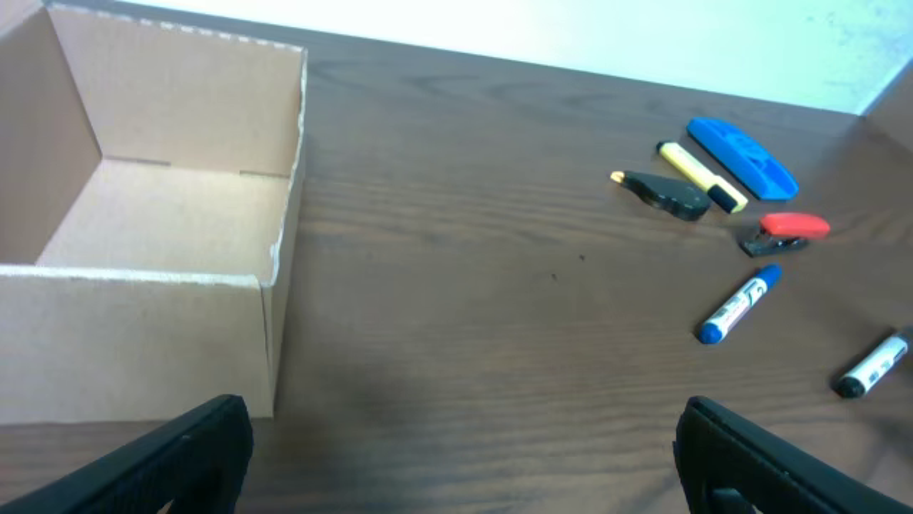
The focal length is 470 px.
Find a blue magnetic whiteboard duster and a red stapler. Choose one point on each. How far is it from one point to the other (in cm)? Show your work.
Blue magnetic whiteboard duster: at (743, 156), depth ≈ 53.5 cm
Red stapler: at (785, 234), depth ≈ 42.0 cm
Offset in the image plane ≈ 10.3 cm
Depth offset = 53.5 − 42.0 = 11.5 cm
Straight-line distance = √(offset in the image plane² + depth offset²) = √(10.3² + 11.5²) = 15.4 cm
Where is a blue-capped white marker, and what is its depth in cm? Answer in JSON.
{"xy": [718, 326], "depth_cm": 32.7}
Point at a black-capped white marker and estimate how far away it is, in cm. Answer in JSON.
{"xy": [860, 379], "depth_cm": 32.6}
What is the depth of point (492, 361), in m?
0.28
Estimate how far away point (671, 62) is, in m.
0.70
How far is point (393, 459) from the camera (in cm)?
22.5
